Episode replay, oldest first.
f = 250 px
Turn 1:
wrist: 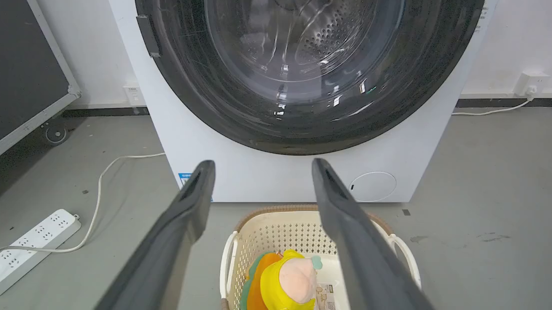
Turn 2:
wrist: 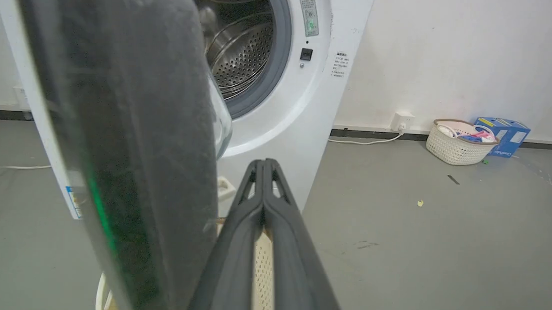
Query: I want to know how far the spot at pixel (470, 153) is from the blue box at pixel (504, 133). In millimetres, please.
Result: 315 mm
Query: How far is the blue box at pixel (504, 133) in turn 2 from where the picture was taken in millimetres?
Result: 1324 mm
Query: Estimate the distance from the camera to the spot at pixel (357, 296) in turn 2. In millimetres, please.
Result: 599 mm
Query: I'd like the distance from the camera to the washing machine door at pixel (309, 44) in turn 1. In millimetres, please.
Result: 448 mm
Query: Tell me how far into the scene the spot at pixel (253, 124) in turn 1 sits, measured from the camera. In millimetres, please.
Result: 458 mm
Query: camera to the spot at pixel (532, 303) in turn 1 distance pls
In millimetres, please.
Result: 480 mm
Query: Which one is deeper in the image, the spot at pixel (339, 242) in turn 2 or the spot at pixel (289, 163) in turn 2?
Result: The spot at pixel (339, 242) in turn 2
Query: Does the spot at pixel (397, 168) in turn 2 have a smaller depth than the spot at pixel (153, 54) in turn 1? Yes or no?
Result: No
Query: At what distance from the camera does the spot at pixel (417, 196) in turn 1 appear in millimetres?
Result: 711 mm
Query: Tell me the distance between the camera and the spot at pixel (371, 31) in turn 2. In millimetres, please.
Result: 1002 mm
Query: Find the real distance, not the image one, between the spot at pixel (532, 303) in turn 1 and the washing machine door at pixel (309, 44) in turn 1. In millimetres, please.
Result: 694 mm
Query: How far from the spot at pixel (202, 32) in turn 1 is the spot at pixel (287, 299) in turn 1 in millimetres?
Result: 463 mm
